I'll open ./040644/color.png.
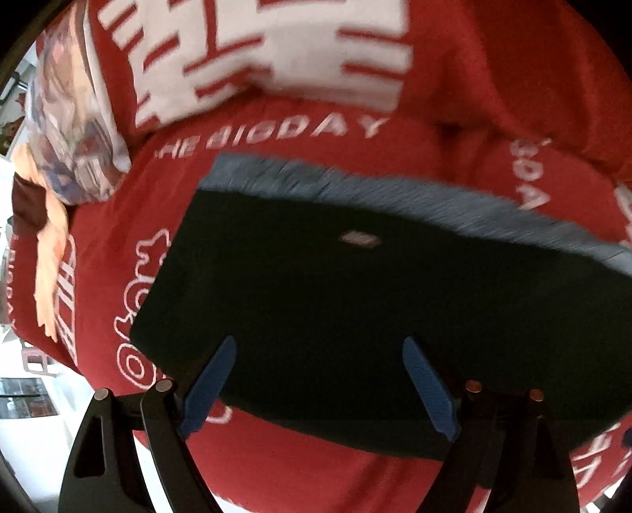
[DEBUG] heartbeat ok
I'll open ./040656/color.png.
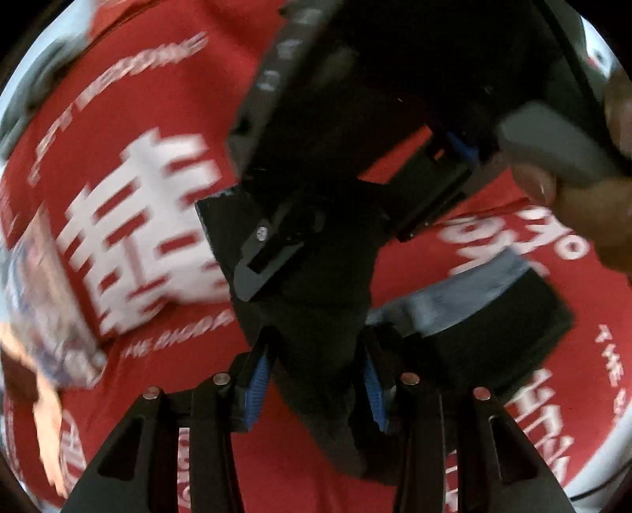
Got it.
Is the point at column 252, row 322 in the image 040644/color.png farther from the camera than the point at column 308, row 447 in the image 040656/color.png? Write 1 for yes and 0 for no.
0

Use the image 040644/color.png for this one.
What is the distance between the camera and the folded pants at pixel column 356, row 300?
6.0 inches.

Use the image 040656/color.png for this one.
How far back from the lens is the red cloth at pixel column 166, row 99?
8.7 inches.

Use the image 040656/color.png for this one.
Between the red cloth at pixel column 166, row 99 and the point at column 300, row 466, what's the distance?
19.2 inches.

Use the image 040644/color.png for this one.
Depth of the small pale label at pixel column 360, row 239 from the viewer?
6.2 inches.

